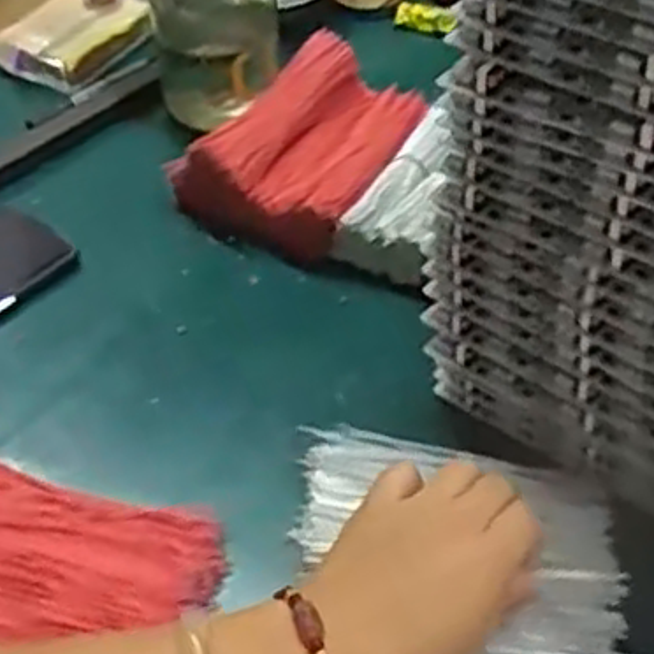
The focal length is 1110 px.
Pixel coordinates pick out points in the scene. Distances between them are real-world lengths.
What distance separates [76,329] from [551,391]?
0.285 meters

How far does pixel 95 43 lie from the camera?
87.4 cm

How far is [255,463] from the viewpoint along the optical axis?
604mm

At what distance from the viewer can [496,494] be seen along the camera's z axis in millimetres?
490

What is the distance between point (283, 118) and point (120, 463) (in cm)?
26.2

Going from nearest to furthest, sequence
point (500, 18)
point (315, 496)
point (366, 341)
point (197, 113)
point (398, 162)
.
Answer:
1. point (500, 18)
2. point (315, 496)
3. point (366, 341)
4. point (398, 162)
5. point (197, 113)

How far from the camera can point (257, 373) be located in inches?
25.05

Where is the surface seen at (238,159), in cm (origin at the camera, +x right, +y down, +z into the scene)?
(-5.6, -10.7, 70.3)

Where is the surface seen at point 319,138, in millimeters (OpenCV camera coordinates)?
(-5, -129, 747)

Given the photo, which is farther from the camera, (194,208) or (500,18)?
(194,208)

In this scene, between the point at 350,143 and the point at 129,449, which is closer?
the point at 129,449

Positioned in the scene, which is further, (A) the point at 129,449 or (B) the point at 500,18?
(A) the point at 129,449

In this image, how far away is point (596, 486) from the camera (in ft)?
1.874

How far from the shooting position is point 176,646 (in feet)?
1.418

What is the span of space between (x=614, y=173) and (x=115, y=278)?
35.2 centimetres

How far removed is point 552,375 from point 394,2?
46.3 cm

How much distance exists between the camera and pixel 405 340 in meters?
0.638

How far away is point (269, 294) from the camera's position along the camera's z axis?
0.684m

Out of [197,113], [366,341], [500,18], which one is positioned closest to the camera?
[500,18]

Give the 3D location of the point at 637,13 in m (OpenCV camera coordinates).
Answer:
(0.119, -0.120, 0.415)

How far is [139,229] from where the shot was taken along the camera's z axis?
29.19 inches

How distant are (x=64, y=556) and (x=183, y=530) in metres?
0.057

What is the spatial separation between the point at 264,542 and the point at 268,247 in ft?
0.702
